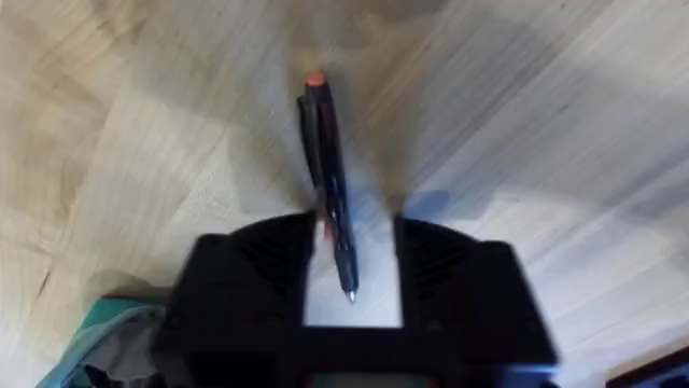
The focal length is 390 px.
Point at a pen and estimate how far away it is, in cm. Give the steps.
Location: (328, 178)
Opposite edges: (316, 190), (346, 185)
Apparent size = sqrt((346 - 316)^2 + (190 - 185)^2) = 30 px
Actual size ≈ 1.5 cm
Distance from the camera = focal length * actual size / apparent size = 390 * 1.5 / 30 = 19.5 cm
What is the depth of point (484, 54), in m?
0.153
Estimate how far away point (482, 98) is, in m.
0.165
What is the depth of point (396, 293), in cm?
24.7
